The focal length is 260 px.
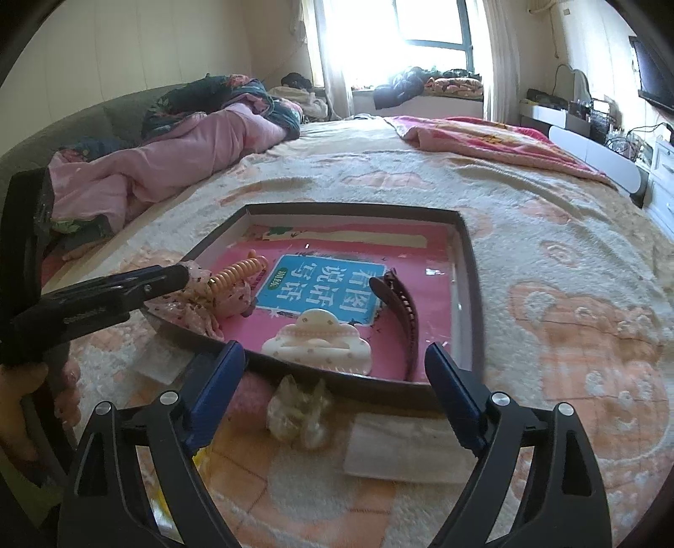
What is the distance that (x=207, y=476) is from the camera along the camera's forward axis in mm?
116

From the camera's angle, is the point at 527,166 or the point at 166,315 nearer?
the point at 166,315

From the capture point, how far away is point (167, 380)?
0.541 feet

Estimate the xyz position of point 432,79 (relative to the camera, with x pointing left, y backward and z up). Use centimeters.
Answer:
(-100.5, -192.8, 202.0)

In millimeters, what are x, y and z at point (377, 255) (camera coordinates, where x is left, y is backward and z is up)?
(-48, -288, 25)

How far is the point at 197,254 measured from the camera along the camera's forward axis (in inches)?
11.34

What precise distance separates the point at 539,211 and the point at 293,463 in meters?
0.48

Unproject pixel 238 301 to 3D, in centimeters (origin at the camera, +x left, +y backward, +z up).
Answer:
(9.1, -23.4, -2.3)

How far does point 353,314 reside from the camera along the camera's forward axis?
223mm

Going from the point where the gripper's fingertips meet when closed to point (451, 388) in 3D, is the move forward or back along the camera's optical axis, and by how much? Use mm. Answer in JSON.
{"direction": "back", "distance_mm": 48}

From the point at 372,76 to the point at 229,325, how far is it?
305.0 cm

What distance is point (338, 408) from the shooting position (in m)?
0.16

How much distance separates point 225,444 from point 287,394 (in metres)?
0.06

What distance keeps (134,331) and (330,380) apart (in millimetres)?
250

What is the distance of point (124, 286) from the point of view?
11.8 cm

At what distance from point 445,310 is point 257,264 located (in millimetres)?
194

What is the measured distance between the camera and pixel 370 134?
0.92 metres

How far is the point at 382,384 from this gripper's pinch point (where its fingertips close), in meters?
0.04

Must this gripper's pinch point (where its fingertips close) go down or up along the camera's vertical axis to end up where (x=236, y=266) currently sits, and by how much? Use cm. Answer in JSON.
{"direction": "up", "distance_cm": 4.7}

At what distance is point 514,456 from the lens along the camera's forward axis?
0.140 ft

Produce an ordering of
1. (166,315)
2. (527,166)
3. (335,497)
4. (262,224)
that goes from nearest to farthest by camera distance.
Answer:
1. (335,497)
2. (166,315)
3. (262,224)
4. (527,166)

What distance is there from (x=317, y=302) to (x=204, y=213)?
0.39 meters

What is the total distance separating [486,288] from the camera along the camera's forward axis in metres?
0.23

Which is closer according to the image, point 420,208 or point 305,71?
point 420,208

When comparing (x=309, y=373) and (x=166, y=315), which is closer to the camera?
(x=309, y=373)

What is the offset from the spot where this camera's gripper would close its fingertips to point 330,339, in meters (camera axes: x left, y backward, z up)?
(0.004, -0.047, -0.007)

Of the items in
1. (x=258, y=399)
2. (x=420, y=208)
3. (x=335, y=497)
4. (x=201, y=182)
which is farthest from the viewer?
(x=201, y=182)
